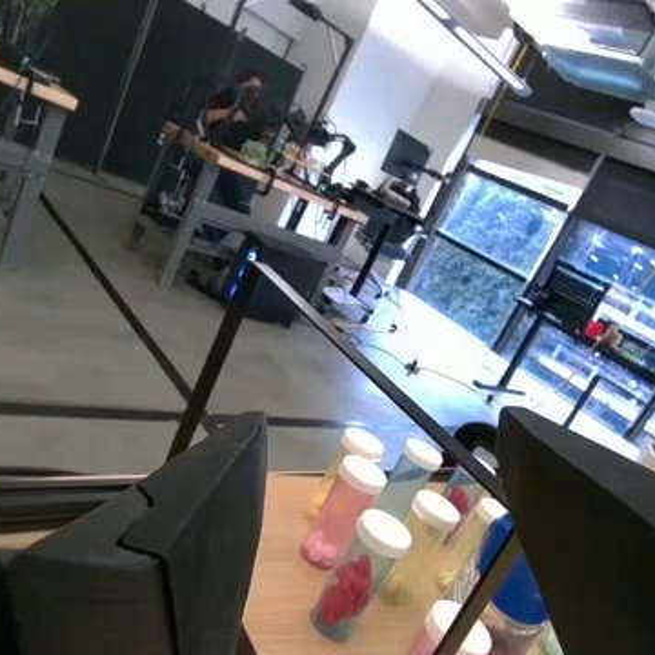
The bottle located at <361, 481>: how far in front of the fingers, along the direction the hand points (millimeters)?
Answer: The remaining forward travel before the fingers are even with the bottle located at <361, 481> is 171 mm.
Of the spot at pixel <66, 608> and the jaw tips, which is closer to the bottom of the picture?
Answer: The spot at pixel <66, 608> is closer to the bottom edge than the jaw tips.
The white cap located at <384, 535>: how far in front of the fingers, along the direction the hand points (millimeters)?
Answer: The remaining forward travel before the fingers are even with the white cap located at <384, 535> is 129 mm.
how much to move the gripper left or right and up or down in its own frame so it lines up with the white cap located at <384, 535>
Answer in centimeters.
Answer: In the tool frame, pointing the fingers straight at the white cap located at <384, 535> calls for a shift of 1.6 cm to the right and 12.7 cm down.
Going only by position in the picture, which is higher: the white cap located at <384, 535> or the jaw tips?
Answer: The jaw tips are higher in the picture.
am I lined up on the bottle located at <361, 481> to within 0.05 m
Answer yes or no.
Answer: No.
